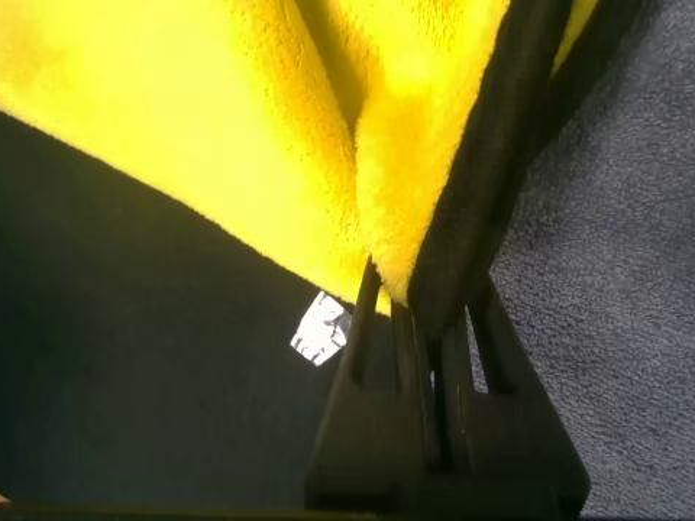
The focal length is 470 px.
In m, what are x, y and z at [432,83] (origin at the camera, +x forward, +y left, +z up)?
(0.113, -0.021, 0.043)

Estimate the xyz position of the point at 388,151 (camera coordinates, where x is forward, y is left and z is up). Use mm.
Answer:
(113, -10, 26)

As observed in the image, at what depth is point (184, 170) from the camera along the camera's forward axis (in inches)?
5.96

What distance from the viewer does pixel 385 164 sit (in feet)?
0.366

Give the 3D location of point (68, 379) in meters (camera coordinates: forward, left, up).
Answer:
(0.241, 0.137, -0.059)

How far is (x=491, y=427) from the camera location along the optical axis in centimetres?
7.4

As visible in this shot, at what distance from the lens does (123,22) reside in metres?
0.145

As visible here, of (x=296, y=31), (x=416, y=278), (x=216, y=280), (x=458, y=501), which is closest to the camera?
(x=458, y=501)

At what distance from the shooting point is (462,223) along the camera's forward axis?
0.094 metres

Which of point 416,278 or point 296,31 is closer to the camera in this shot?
point 416,278

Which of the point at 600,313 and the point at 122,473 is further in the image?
the point at 122,473

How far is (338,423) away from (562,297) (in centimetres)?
8.3

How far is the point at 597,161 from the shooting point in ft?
0.383

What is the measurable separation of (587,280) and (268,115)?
9.8 cm

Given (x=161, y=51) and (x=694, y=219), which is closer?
(x=694, y=219)

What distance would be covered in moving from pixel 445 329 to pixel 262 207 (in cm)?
7.1

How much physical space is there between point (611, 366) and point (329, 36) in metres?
0.120

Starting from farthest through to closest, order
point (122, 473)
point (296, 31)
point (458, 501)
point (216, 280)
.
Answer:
point (122, 473) → point (216, 280) → point (296, 31) → point (458, 501)

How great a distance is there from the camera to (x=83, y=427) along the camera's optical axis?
24.9 cm

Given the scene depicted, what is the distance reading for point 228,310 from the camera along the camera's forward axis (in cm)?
18.5

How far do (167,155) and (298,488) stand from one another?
5.55 inches

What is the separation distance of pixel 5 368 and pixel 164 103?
0.200 m

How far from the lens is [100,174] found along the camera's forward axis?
192 millimetres
